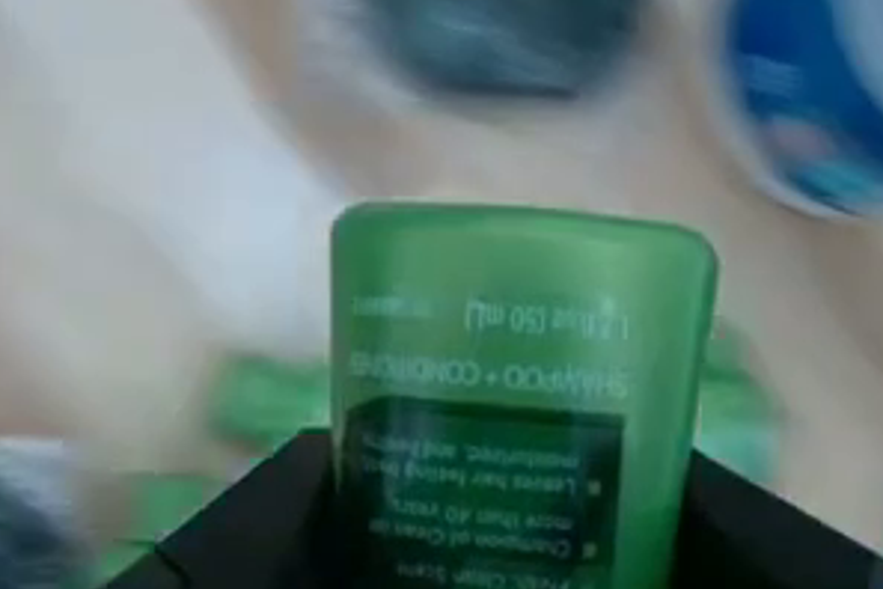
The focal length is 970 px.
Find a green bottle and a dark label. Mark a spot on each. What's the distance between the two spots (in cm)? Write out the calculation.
Green bottle: at (521, 316), depth: about 8.1 cm
Dark label: at (474, 483), depth: about 8.2 cm
Offset in the image plane: about 1.5 cm
Depth offset = 8.2 - 8.1 = 0.1 cm
Total distance = sqrt(offset in the image plane^2 + depth offset^2) = sqrt(1.5^2 + 0.1^2) = 1.5 cm
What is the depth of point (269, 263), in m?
0.269
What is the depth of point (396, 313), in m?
0.085
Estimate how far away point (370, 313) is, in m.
0.086
